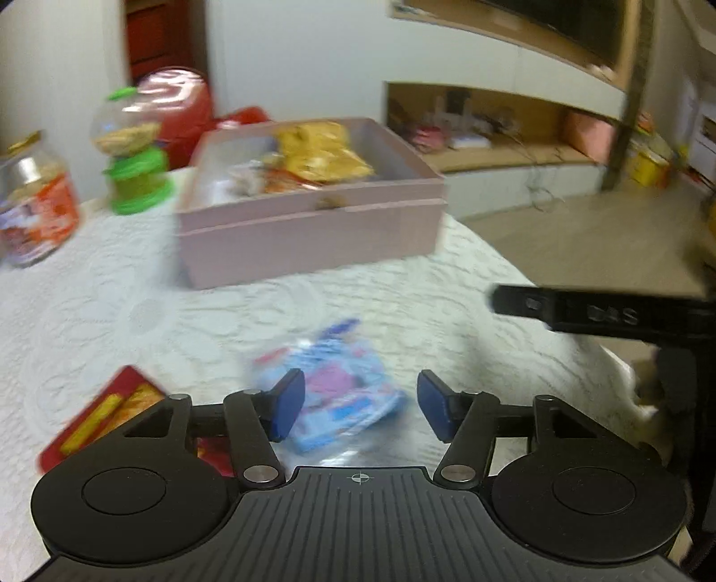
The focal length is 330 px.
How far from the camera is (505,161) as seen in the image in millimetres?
1254

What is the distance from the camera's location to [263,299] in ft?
0.755

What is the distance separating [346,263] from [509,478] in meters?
0.215

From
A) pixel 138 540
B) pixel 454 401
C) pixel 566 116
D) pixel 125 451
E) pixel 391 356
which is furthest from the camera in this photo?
pixel 566 116

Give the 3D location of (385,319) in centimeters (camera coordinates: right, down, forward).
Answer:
(1.7, 1.4, 22.2)

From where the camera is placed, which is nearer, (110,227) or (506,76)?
(110,227)

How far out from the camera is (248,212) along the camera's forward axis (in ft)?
0.682

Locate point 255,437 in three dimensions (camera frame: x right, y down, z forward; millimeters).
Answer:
(-25, 34, 74)

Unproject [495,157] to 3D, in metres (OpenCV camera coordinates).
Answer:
(0.576, -0.597, 1.259)

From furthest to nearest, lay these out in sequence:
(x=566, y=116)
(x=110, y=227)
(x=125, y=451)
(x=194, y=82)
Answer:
(x=566, y=116)
(x=194, y=82)
(x=110, y=227)
(x=125, y=451)

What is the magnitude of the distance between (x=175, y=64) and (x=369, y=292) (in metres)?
1.008

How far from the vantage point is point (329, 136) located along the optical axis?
0.327 meters

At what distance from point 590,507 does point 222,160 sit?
16.46 inches

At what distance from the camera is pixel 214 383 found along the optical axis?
179 mm

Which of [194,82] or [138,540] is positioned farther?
[194,82]

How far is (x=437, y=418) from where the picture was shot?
11.0 centimetres

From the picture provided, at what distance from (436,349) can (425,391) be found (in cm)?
7.9

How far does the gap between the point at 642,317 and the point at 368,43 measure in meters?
0.893

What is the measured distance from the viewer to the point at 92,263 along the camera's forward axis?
25.5 cm

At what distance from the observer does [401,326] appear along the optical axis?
0.218 m

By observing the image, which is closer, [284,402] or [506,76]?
[284,402]

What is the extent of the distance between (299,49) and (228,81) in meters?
0.185

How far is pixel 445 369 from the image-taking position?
19.4 centimetres
